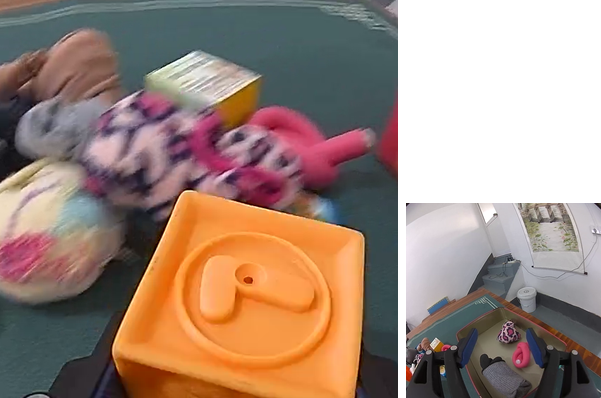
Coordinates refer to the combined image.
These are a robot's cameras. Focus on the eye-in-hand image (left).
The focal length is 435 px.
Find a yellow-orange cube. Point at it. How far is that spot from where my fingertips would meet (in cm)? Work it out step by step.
Where the fingertips would meet: at (228, 321), depth: about 13.1 cm
Yellow-orange cube: at (243, 333), depth: about 9.2 cm
Ahead = object depth - fingertip depth = 9.2 - 13.1 = -3.9 cm
Right of the fingertips: about 0.3 cm
Down from the fingertips: about -0.7 cm
Straight-line distance = sqrt(ahead^2 + right^2 + down^2) = sqrt((-3.9)^2 + 0.3^2 + (-0.7)^2) = 4.0 cm
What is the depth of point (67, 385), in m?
0.080
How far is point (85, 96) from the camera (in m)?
0.238
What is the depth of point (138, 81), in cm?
32.2
